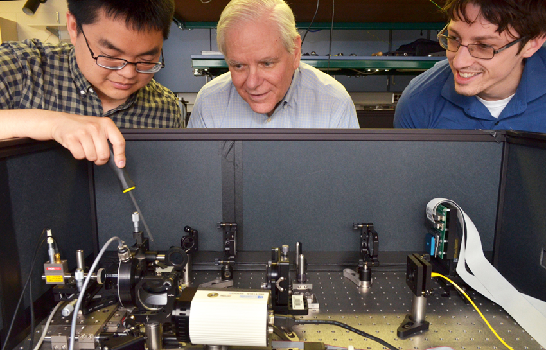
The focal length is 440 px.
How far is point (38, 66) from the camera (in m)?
0.875
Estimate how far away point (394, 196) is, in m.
0.772
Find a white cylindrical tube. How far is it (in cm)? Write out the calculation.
Pixel: (229, 318)
Edge pixels: (189, 318), (267, 318)
Size in the image = 267 - 189 = 78 px
Actual size ≈ 9.0 cm
Distance from the camera = focal length · actual size / size in the image = 440 · 9.0 / 78 = 50.8 cm
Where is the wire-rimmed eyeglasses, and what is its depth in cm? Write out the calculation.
Pixel: (123, 62)
Edge pixels: (91, 55), (164, 67)
Size in the image = √((164 - 91)² + (67 - 55)²) = 74 px
Actual size ≈ 13.7 cm
Distance from the camera = focal length · actual size / size in the image = 440 · 13.7 / 74 = 81.5 cm
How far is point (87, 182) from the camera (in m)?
0.762
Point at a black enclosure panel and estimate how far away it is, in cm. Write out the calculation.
Pixel: (297, 188)
Edge pixels: (97, 191), (496, 185)
Size in the image = √((496 - 97)² + (191 - 185)²) = 399 px
Actual size ≈ 69.6 cm
Distance from the camera = focal length · actual size / size in the image = 440 · 69.6 / 399 = 76.8 cm
